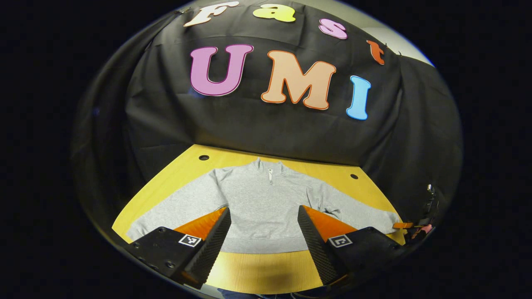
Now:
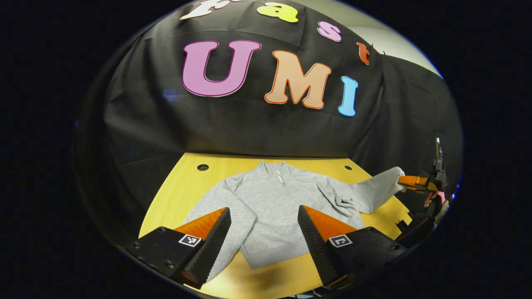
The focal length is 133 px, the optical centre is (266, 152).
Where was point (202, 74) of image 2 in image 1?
[206, 76]
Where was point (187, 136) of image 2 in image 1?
[195, 129]
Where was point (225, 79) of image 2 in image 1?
[224, 80]
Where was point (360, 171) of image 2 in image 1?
[368, 182]
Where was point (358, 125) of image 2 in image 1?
[371, 130]
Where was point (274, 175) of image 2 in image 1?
[265, 173]
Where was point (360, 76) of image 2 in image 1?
[373, 76]
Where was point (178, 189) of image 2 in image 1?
[175, 172]
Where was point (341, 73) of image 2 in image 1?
[349, 72]
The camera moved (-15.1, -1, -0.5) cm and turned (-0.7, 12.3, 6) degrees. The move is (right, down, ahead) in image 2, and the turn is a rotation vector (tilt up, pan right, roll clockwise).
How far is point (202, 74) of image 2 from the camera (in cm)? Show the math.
Match in image 1: (206, 76)
Lens distortion: too large to triangulate
Depth by eye ≈ 40.1 cm
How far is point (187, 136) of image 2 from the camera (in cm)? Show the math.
Match in image 1: (195, 129)
Lens distortion: too large to triangulate
Depth by eye ≈ 54.1 cm
